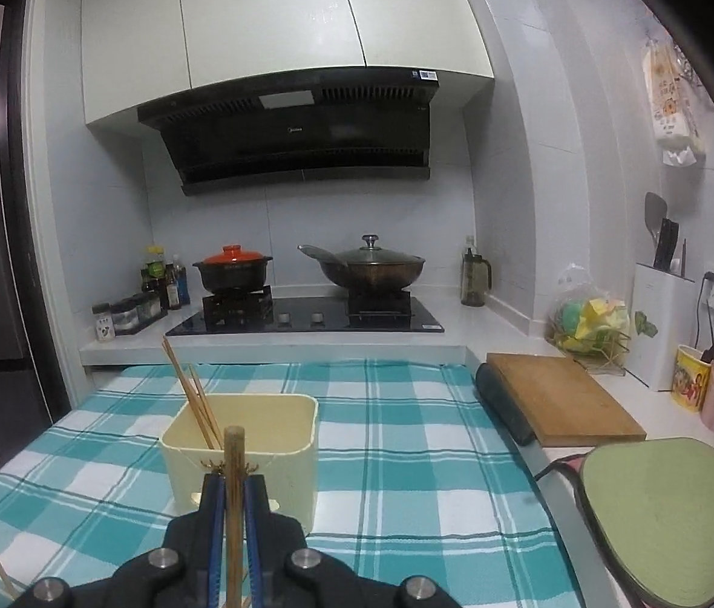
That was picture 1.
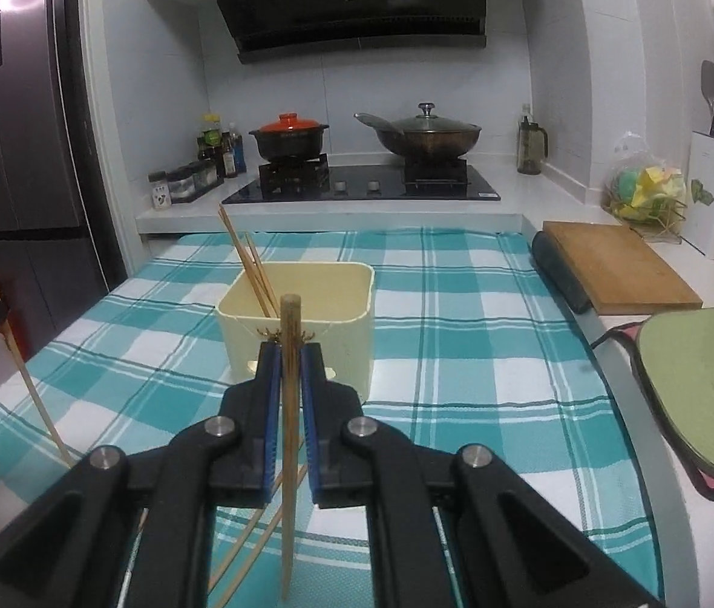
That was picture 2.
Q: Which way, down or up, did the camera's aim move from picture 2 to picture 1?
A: up
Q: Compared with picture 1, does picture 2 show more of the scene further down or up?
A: down
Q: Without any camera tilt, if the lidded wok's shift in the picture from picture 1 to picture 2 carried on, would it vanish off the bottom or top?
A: top
